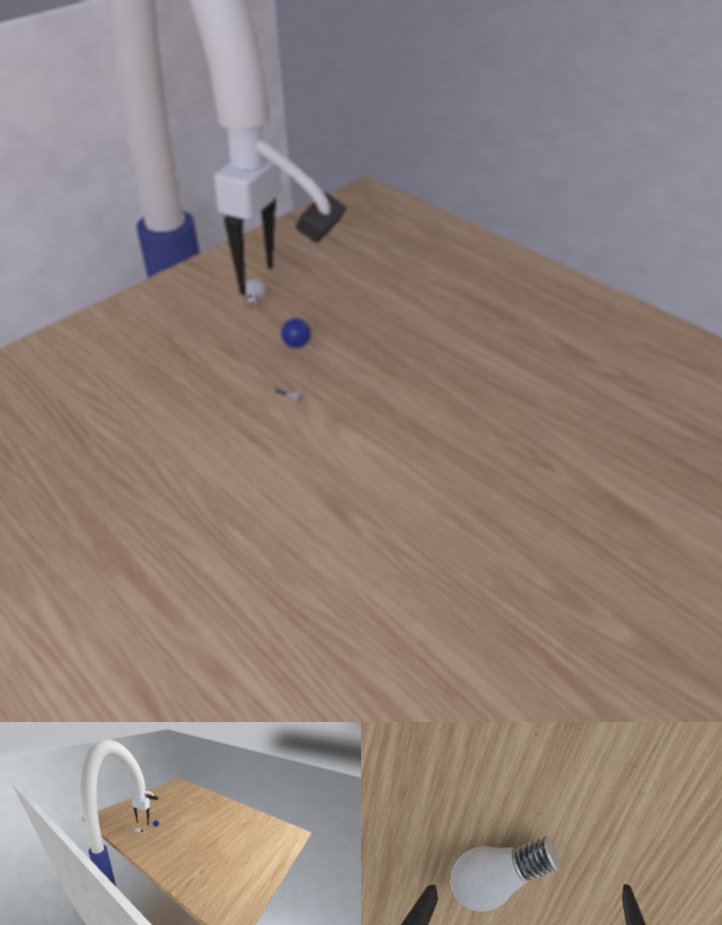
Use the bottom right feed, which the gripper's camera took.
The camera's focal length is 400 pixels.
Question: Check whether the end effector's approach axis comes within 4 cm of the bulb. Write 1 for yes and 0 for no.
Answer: 1

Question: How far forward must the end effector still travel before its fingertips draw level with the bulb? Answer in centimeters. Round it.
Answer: 3 cm from the fingertips.

